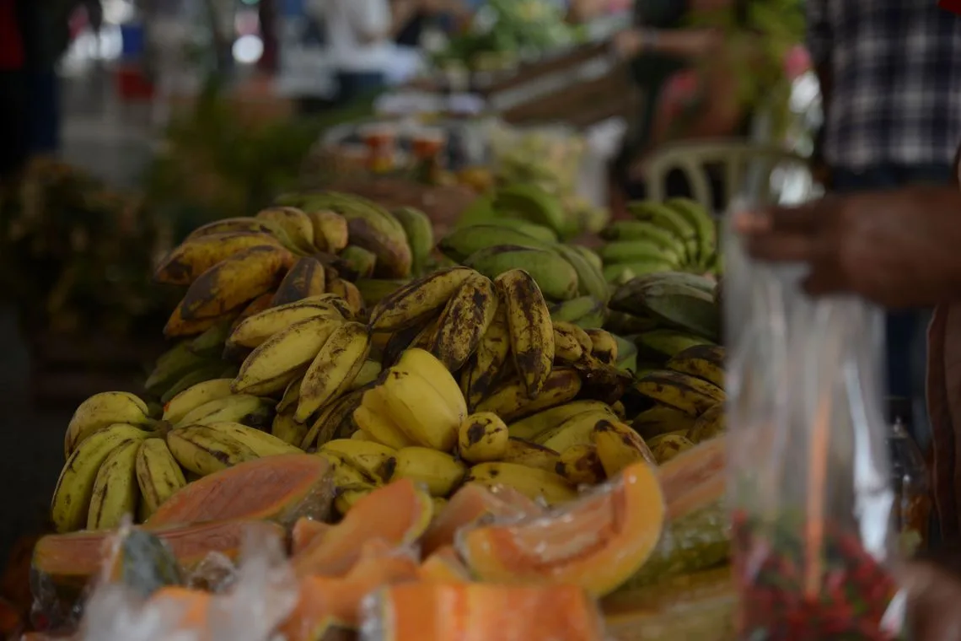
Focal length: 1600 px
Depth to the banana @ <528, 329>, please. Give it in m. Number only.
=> 1.66
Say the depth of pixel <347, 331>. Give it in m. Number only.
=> 1.70
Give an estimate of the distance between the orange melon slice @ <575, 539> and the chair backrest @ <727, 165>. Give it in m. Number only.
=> 2.82
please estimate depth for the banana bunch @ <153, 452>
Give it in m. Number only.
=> 1.58
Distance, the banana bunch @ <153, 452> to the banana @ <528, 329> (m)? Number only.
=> 0.40
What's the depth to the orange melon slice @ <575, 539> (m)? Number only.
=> 1.31
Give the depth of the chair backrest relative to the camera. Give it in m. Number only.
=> 4.02
